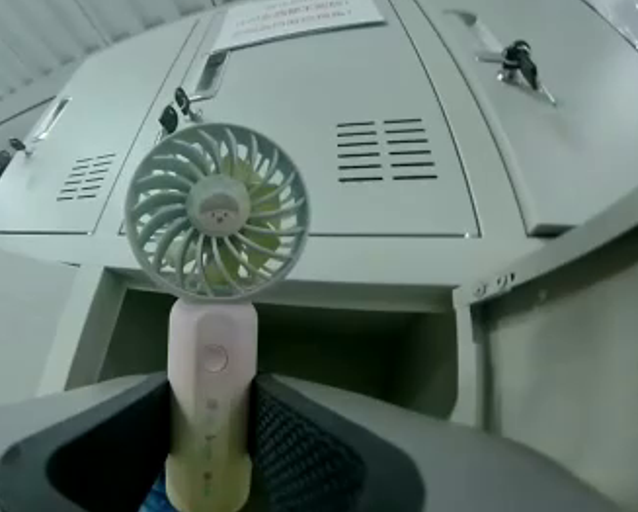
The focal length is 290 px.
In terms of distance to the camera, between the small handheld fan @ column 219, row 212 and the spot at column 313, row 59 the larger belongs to the spot at column 313, row 59.
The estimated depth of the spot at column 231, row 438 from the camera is 4 inches.
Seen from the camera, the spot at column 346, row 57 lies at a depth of 11 inches.
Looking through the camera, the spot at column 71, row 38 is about 44 inches away.
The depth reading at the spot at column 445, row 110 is 9 inches.
